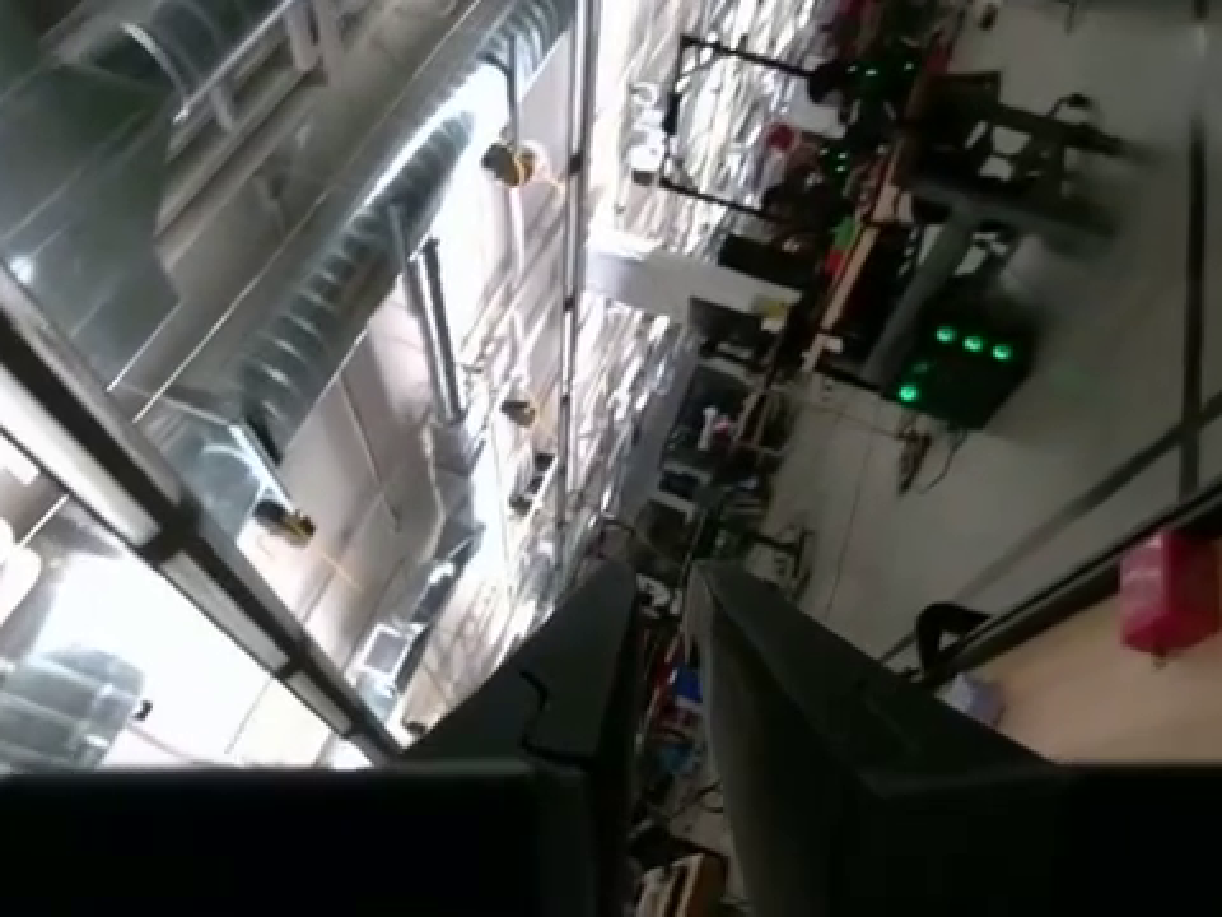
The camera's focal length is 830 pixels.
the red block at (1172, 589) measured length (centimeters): 7
